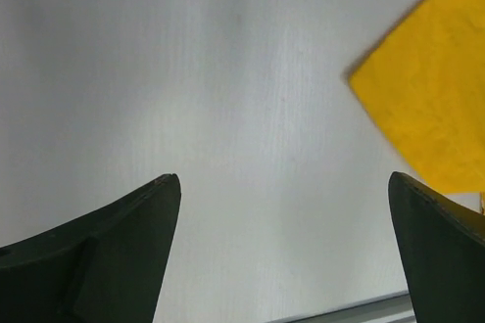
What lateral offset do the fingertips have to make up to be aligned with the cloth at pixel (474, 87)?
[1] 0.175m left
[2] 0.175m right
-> 2
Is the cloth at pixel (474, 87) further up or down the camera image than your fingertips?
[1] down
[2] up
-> 2
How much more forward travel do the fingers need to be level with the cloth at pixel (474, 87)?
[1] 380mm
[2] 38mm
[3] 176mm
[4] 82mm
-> 3
